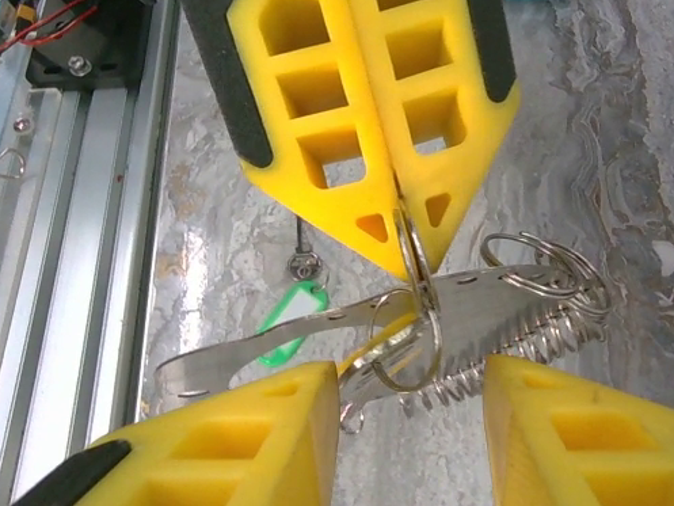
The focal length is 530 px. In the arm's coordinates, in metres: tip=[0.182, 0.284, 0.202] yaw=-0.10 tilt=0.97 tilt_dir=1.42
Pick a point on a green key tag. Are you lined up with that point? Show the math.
Green key tag: at (307, 299)
Going straight down, the gripper lands at: (386, 449)
Offset right in the image ≈ -0.043 m
Offset up in the image ≈ 0.073 m
Image right, in the arm's axes = (cos(yaw), sin(yaw)) = (cos(-0.10), sin(-0.10)) = (0.995, -0.100)
Image up, in the arm's axes = (-sin(yaw), cos(yaw)) = (0.100, 0.995)
Move = offset right · image right + offset up · image up = -0.043 · (0.995, -0.100) + 0.073 · (0.100, 0.995) = (-0.035, 0.077) m
New position = tip + move = (0.182, 0.284) + (-0.035, 0.077) = (0.147, 0.361) m
Length of the move = √((-0.035)² + 0.077²) = 0.085 m
Lined up (within 0.02 m)? 0.085 ≥ 0.02, so no
